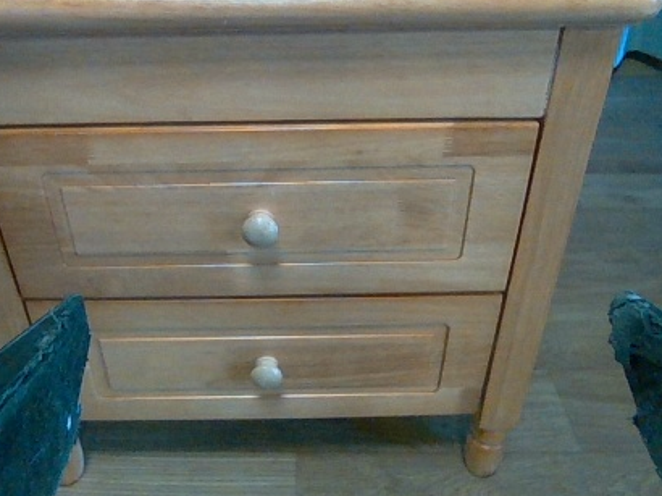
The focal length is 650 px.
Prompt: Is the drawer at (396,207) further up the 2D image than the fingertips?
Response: yes

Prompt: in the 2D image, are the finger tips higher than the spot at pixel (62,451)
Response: yes

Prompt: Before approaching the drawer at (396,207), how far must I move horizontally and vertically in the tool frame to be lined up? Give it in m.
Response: right 0.066 m, down 0.179 m

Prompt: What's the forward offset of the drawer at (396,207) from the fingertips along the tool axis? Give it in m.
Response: 0.299 m

